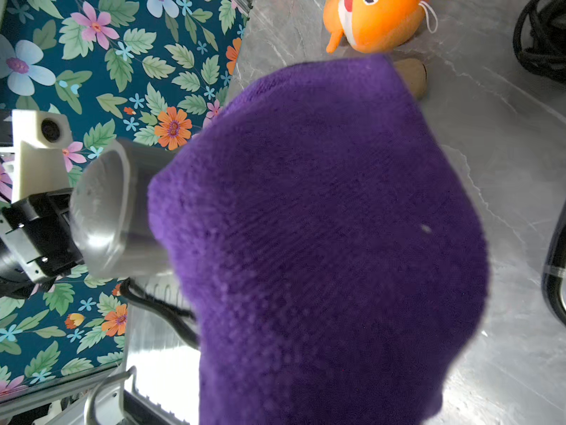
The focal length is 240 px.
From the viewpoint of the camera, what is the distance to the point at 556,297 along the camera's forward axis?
0.215 m

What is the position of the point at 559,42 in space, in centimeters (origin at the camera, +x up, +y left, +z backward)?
(16.6, -28.8, -21.9)

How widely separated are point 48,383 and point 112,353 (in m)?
0.123

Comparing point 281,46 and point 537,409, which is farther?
point 281,46

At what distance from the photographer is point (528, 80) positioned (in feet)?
0.848

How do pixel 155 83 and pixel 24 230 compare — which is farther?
pixel 155 83

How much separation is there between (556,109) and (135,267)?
0.424m

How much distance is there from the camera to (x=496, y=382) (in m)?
0.252

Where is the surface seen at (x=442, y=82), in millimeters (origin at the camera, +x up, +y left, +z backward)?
(173, -227, -317)

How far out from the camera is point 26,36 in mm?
450

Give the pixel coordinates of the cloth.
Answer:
(318, 239)

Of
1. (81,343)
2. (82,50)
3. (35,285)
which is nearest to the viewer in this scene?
(35,285)

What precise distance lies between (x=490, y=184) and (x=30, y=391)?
1010mm

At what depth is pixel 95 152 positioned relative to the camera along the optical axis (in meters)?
0.567

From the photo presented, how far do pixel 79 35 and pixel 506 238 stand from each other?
780mm

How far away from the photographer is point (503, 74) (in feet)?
0.899

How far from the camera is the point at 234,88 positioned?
633 mm

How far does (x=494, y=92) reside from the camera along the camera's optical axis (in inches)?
10.95
